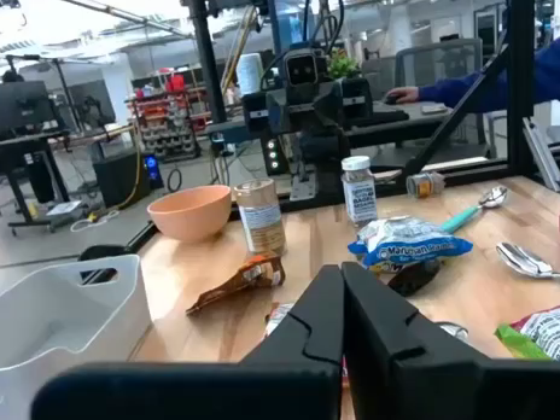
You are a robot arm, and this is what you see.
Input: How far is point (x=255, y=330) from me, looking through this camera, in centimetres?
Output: 42.0 cm
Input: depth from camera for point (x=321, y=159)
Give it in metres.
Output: 0.748 m
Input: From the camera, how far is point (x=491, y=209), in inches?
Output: 23.3 in
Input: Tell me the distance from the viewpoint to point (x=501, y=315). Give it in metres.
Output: 0.357 m
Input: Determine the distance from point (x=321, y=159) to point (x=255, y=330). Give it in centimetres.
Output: 41.1 cm
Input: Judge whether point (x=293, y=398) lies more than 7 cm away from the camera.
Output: nope
